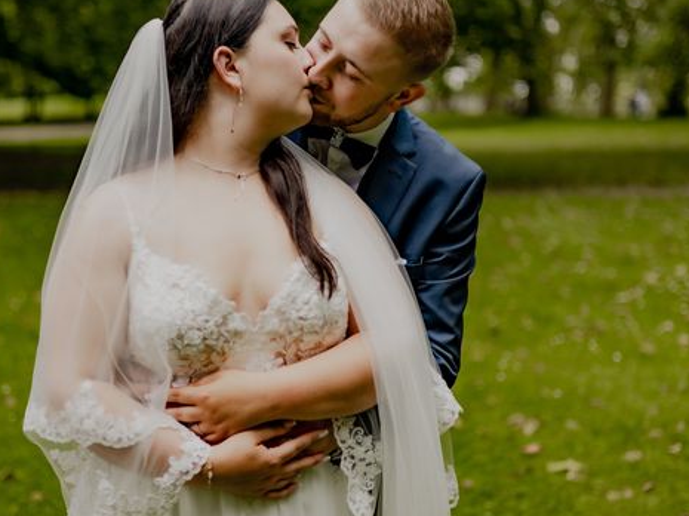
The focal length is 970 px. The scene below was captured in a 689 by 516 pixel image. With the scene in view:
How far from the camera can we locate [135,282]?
2262 mm

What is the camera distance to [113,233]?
225 centimetres

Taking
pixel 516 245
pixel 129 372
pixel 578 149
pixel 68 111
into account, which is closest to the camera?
pixel 129 372

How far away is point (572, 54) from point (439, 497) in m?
59.3

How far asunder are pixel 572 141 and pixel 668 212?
53.5 ft

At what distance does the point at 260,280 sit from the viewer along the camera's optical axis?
2348 millimetres

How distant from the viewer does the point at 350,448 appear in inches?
100

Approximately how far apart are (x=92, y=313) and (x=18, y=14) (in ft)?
68.4

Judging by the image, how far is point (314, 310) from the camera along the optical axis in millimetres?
2361

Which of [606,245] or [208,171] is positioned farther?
[606,245]

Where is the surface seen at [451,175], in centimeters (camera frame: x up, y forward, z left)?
(23, 271, -30)

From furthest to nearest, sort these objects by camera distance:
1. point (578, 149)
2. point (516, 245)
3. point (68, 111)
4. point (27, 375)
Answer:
1. point (68, 111)
2. point (578, 149)
3. point (516, 245)
4. point (27, 375)

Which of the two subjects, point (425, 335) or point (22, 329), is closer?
point (425, 335)

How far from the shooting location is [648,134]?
34.0 meters

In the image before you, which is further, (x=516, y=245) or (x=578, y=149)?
(x=578, y=149)

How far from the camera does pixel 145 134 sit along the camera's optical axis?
2385mm

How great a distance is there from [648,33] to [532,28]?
22.2 metres

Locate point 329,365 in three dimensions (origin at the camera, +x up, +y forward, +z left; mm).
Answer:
(-261, 2355, 36)

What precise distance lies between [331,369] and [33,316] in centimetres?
760

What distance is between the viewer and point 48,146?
94.5 feet

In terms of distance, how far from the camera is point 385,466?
2568mm

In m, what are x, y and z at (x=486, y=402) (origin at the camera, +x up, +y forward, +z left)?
(-1.11, 7.50, -1.10)

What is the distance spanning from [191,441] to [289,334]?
35 cm
